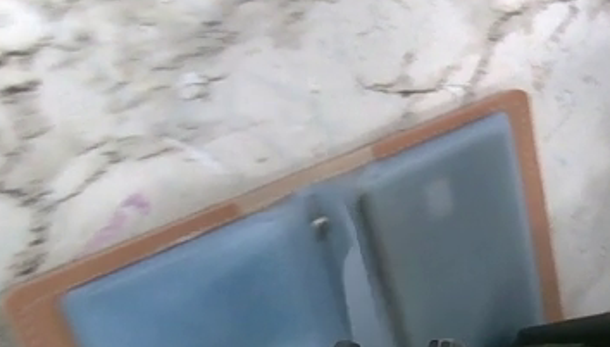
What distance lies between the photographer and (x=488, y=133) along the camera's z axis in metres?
0.232

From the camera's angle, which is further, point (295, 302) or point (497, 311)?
point (497, 311)

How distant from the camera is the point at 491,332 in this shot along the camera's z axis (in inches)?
9.20

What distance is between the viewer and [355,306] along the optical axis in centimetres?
21.5

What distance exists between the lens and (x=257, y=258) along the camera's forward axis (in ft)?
0.656

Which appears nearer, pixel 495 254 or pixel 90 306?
pixel 90 306

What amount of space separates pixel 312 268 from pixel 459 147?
0.193 feet

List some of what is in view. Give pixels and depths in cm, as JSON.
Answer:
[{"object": "raised blue inner leaf", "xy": [388, 289], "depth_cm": 21.6}]

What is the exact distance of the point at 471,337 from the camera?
0.753 ft

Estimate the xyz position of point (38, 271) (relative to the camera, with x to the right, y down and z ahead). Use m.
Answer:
(-0.061, 0.023, 0.184)

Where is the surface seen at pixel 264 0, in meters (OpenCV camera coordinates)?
(-0.009, -0.044, 0.204)

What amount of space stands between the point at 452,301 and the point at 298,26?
92 mm

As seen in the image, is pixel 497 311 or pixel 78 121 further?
pixel 497 311

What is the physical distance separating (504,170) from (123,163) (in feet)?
0.376

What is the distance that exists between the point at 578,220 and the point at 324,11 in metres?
0.119

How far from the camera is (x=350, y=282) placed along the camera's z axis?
0.213 meters

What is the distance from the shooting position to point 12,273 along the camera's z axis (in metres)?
0.182

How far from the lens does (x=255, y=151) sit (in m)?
0.205
